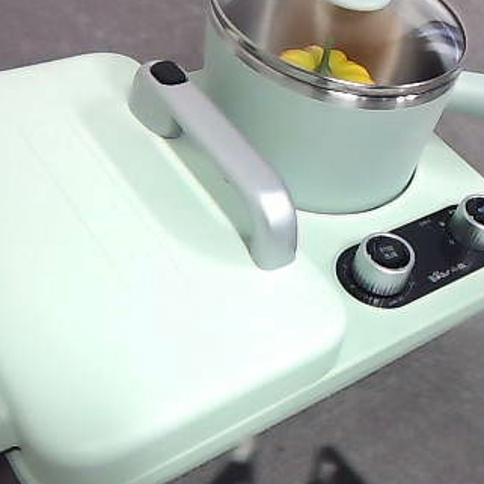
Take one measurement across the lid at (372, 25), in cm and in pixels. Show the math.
True span ~ 14.9 cm
Opposite edges: (216, 25), (462, 25)
Span in the image = 462 - 216 = 246 px
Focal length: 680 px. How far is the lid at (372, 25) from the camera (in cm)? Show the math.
Depth = focal length * true span / span in the image = 680 * 14.9 / 246 = 41.2 cm
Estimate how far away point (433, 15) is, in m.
0.41
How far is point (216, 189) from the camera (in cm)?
36.8
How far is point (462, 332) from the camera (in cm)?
46.5
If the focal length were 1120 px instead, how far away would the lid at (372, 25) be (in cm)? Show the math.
Depth = focal length * true span / span in the image = 1120 * 14.9 / 246 = 67.8 cm
